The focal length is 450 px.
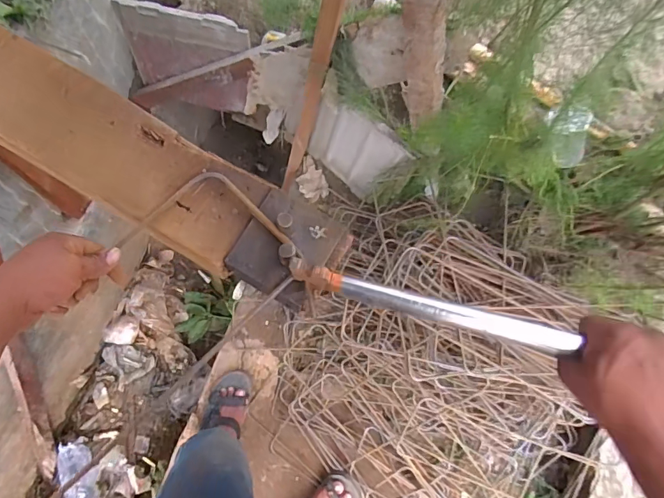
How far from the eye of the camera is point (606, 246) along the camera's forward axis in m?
1.173

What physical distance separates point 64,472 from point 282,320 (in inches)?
40.76

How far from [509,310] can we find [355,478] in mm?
574

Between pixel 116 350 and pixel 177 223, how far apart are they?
1.459 m

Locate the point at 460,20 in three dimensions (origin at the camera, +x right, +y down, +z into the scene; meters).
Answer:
(0.212, -0.382, 0.772)

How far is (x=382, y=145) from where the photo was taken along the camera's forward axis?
45.31 inches

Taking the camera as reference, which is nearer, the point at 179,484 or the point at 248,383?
the point at 179,484

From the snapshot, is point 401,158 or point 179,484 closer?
point 179,484

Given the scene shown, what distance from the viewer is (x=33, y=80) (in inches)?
19.15

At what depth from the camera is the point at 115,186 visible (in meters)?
0.469

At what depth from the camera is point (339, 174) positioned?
1.392 meters

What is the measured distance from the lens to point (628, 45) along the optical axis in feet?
3.360

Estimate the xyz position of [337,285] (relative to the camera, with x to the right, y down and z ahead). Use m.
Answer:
(0.004, 0.033, 0.407)

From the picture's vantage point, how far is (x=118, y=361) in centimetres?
167.1

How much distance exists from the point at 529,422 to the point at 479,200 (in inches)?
23.08

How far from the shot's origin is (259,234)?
0.452m

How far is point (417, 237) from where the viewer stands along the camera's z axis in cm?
114.7

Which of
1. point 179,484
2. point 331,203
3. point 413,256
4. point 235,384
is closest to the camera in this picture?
point 179,484

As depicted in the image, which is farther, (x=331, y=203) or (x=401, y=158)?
(x=331, y=203)

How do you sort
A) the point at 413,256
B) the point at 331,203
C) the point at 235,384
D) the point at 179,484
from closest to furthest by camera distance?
1. the point at 179,484
2. the point at 413,256
3. the point at 235,384
4. the point at 331,203

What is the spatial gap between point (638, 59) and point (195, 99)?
1159 millimetres

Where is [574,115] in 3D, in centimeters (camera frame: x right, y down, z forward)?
(54.5, -30.2, 107.3)

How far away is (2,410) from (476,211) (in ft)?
4.981
